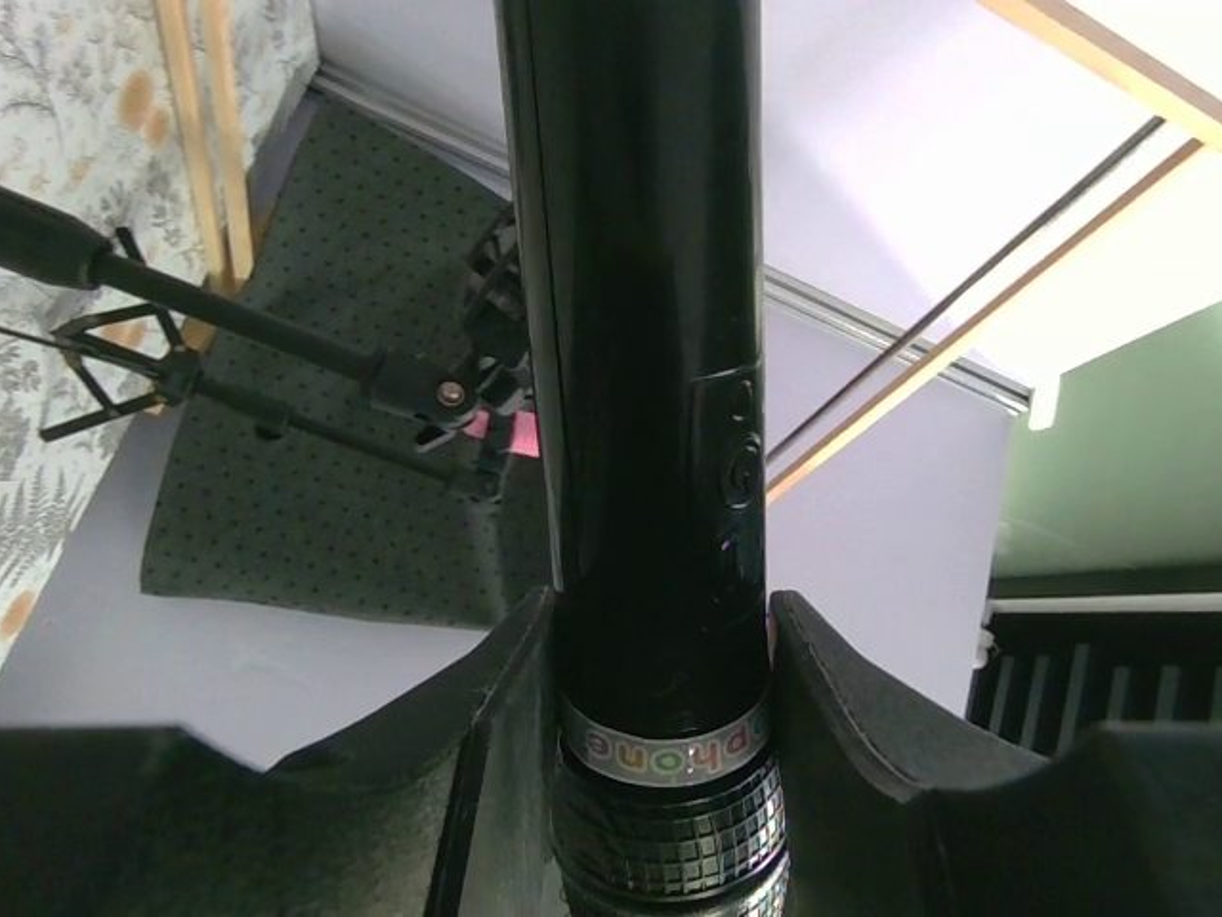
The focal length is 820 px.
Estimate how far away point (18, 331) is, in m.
0.474
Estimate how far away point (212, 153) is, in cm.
62.6
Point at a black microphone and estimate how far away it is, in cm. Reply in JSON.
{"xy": [629, 71], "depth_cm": 9.4}
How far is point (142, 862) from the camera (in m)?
0.043
